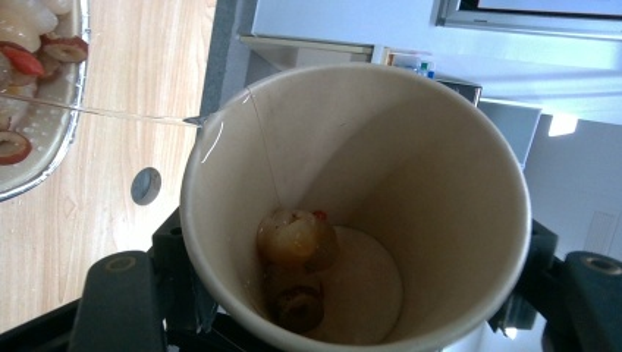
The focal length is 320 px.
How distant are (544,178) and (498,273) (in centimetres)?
227.5

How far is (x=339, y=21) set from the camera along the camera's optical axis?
139.1cm

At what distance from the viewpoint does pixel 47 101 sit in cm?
16.7

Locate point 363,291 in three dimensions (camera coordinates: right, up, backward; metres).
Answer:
(0.021, -0.045, -0.124)

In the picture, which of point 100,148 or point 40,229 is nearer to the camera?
point 40,229

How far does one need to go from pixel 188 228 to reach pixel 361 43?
4.778 ft

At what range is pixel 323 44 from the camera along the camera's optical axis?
1.437 metres

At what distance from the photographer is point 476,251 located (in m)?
0.079

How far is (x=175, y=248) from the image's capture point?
0.072 meters

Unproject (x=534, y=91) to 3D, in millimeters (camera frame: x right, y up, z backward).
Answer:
(1089, 408, -1535)

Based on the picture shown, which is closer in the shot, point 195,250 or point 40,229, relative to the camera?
point 195,250

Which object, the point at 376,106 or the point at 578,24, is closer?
the point at 376,106

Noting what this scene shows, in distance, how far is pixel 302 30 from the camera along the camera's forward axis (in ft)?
4.737

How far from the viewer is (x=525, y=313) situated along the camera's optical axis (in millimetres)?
75

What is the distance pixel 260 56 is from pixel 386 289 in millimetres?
1828

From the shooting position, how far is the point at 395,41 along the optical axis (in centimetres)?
133.6

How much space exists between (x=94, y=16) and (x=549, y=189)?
7.525 ft

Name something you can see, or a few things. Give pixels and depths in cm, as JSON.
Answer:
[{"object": "tray", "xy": [44, 165], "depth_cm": 16.1}, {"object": "cup", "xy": [411, 154], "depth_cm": 10.4}]
